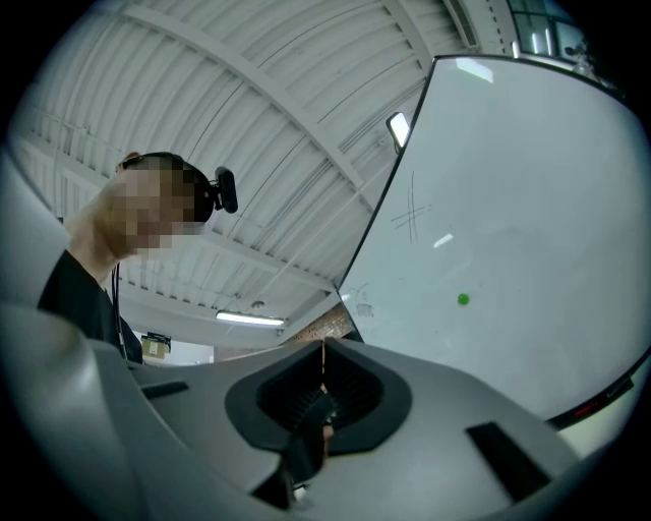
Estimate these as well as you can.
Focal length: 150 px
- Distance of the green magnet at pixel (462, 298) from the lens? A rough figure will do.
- 13 in
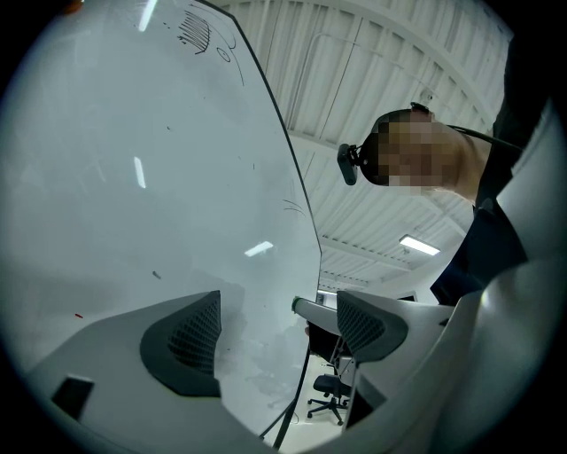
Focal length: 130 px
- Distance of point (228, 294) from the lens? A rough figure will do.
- 6 in
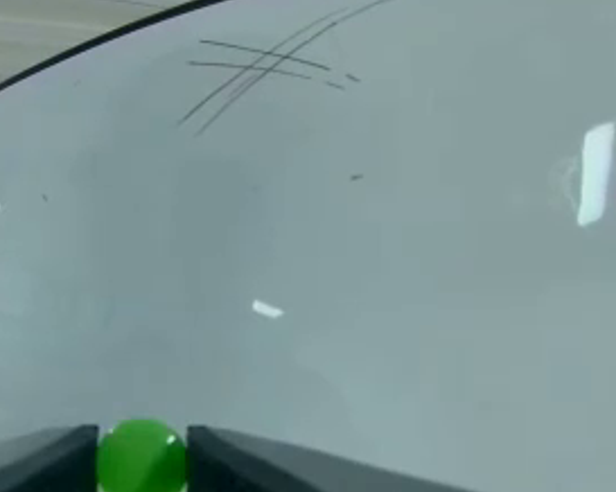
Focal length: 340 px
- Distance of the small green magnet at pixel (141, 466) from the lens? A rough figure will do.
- 4 in
